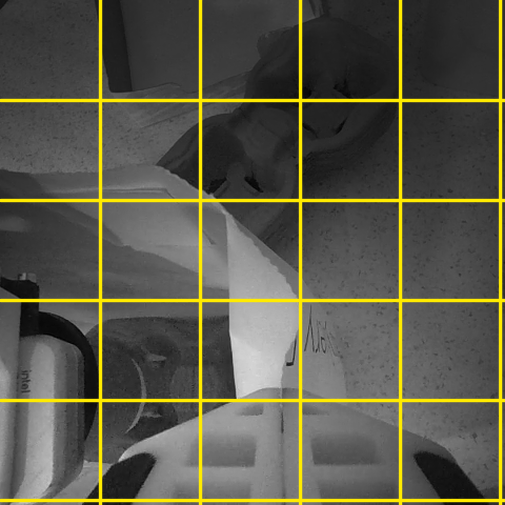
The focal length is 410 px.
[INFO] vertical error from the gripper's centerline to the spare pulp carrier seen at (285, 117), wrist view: Up: 3 centimetres.
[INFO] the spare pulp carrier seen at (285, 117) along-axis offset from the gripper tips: 25 centimetres.
